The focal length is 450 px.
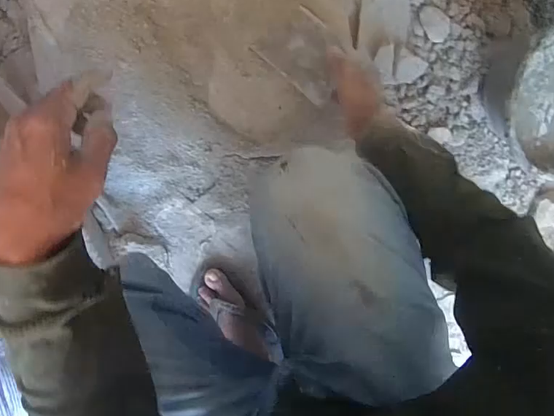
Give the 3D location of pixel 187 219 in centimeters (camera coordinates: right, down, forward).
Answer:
(-14.6, 2.0, 73.2)

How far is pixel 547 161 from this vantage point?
25.25 inches

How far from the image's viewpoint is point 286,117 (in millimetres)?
679

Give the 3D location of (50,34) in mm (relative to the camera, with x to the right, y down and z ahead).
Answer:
(-349, -264, 594)

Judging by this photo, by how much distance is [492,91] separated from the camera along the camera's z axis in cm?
71.1

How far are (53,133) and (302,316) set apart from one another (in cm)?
30.0

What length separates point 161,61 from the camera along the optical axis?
61.1 centimetres

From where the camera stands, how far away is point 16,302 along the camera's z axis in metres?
0.230

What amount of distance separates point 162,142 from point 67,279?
0.466 m

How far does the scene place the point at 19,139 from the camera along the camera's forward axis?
0.229m

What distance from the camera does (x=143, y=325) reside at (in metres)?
0.379

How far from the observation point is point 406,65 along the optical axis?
0.697 metres

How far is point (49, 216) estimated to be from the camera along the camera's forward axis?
0.231 meters

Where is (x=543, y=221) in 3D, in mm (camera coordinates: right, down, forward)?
(542, 52, 794)
